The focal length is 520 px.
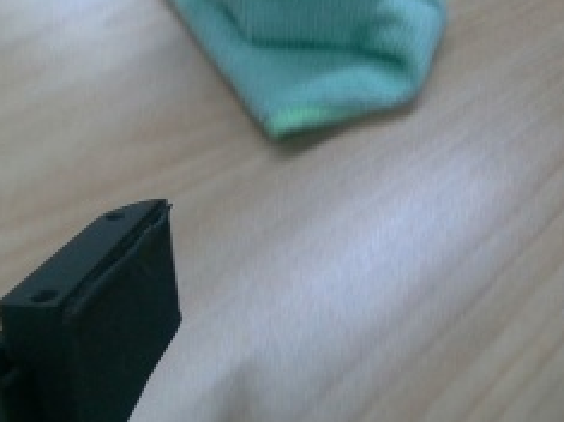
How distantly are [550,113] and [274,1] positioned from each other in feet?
0.36

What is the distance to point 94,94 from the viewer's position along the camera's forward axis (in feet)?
0.64

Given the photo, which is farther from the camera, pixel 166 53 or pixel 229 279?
pixel 166 53

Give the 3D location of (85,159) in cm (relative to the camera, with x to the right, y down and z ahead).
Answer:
(-6.4, -1.7, 18.2)

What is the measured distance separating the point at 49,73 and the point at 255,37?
7.6 centimetres

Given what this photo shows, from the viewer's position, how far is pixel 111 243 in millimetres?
89

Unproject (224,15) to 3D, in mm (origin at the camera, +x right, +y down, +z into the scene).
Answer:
(-21, -73, 202)

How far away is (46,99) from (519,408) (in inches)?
7.28

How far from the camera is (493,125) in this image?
183 mm

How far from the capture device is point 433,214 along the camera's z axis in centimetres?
16.6

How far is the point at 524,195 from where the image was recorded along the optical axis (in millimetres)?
168

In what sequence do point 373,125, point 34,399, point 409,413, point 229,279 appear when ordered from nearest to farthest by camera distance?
1. point 34,399
2. point 409,413
3. point 229,279
4. point 373,125

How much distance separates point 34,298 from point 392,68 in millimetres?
152

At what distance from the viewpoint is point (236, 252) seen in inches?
6.38

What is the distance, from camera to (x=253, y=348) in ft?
0.48

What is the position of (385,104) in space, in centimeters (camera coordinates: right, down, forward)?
(3.8, -3.8, 18.7)

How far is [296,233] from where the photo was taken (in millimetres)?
165

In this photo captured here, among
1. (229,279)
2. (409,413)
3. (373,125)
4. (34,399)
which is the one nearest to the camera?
(34,399)

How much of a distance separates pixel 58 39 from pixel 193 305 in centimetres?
12.2

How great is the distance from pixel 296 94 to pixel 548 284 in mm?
106

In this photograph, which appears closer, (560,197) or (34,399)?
(34,399)

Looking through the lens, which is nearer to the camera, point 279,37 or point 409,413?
point 409,413

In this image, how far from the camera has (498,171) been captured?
173 millimetres
